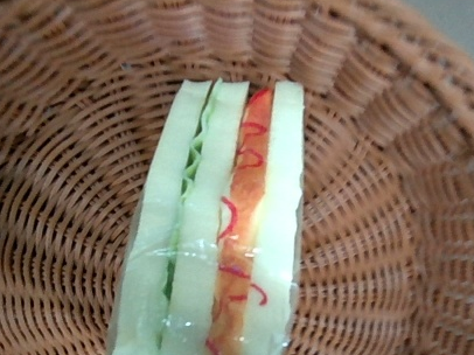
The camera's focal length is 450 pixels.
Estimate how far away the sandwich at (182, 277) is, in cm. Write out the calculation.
Real size ≈ 4.9 cm
Edges: (122, 266), (294, 300)
Apparent size = sqrt((294 - 122)^2 + (300 - 266)^2) = 175 px
Depth = focal length * real size / apparent size = 450 * 4.9 / 175 = 12.6 cm
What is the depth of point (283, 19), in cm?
16.8
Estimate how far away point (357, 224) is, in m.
0.214
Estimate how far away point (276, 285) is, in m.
0.126
